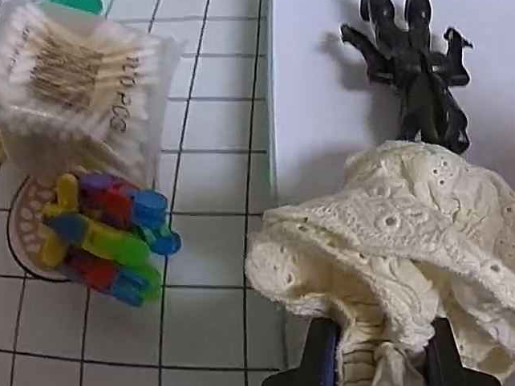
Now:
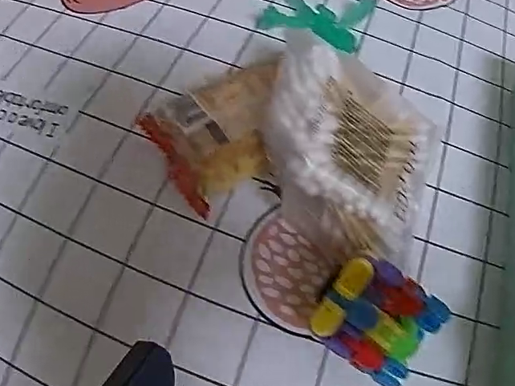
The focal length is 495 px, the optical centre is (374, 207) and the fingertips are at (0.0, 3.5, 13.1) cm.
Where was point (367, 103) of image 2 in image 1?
[79, 39]
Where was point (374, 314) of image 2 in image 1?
[82, 225]
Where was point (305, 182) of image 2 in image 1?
[14, 126]
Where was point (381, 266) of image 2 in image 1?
[88, 176]
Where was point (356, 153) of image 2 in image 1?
[60, 83]
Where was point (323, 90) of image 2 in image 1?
[21, 39]
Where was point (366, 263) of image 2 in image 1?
[70, 177]
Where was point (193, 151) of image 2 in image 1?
out of view
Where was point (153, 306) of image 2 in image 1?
out of view
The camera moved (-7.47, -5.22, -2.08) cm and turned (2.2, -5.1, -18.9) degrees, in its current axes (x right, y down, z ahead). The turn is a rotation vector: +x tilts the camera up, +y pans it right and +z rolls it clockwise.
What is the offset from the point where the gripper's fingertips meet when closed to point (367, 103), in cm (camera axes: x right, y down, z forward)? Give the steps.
Match in image 1: (79, 39)
Lens distortion: too large to triangulate
Depth by eye ≈ 19.3 cm
Right of the camera = (x − centre x) × depth ÷ focal length = (367 − 374) × 19.3 ÷ 495 = -0.3 cm
Down from the camera = (y − centre y) × depth ÷ focal length = (103 − 207) × 19.3 ÷ 495 = -4.1 cm
From the fingertips = (right, down, depth) − fingertips = (-0.3, -4.1, 19.3) − (0.0, 3.5, 13.1) = (-0.3, -7.6, 6.2) cm
If I closed now, would that point be between the fingertips? no
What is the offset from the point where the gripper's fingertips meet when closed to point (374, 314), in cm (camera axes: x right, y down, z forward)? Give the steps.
Match in image 1: (82, 225)
Lens distortion: too large to triangulate
Depth by eye ≈ 15.9 cm
Right of the camera = (x − centre x) × depth ÷ focal length = (374 − 374) × 15.9 ÷ 495 = 0.0 cm
Down from the camera = (y − centre y) × depth ÷ focal length = (314 − 207) × 15.9 ÷ 495 = 3.4 cm
From the fingertips = (right, down, depth) − fingertips = (0.0, 3.4, 15.9) − (0.0, 3.5, 13.1) = (0.0, -0.1, 2.8) cm
If I closed now, would that point be between the fingertips? no
